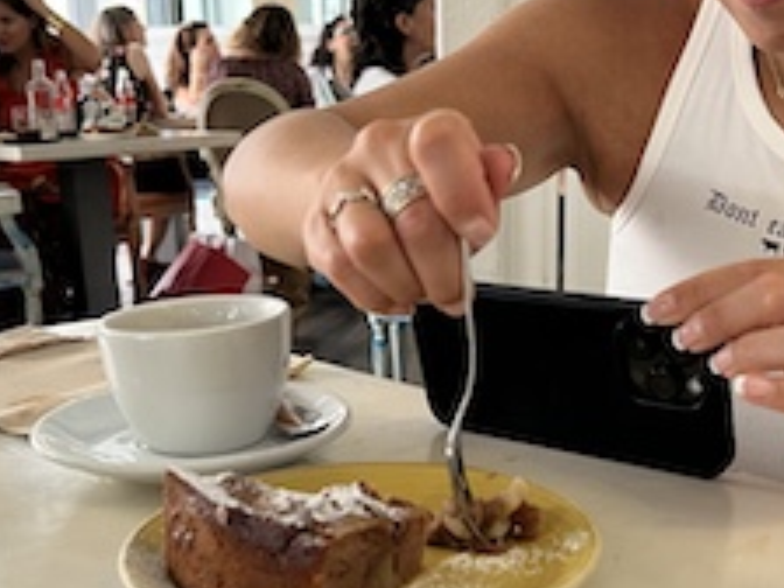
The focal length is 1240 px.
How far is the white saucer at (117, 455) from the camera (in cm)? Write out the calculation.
Edges: (29, 437), (343, 433)
Real span ≈ 22.4 cm
Span in the image = √((343 - 29)² + (437 - 433)²) = 314 px
Depth = focal length · real span / span in the image = 1240 · 22.4 / 314 = 88.5 cm
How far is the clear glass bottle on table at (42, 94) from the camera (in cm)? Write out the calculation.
Edges: (39, 59), (43, 140)
Real span ≈ 28.2 cm
Span in the image = √((43 - 39)² + (140 - 59)²) = 81 px
Depth = focal length · real span / span in the image = 1240 · 28.2 / 81 = 431.7 cm
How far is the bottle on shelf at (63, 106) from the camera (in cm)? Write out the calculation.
Edges: (62, 69), (70, 135)
Real span ≈ 24.9 cm
Span in the image = √((70 - 62)² + (135 - 69)²) = 66 px
Depth = focal length · real span / span in the image = 1240 · 24.9 / 66 = 467.8 cm
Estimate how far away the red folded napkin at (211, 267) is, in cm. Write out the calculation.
Edges: (152, 290), (259, 285)
Real span ≈ 11.7 cm
Span in the image = √((259 - 152)² + (290 - 285)²) = 107 px
Depth = focal length · real span / span in the image = 1240 · 11.7 / 107 = 135.6 cm
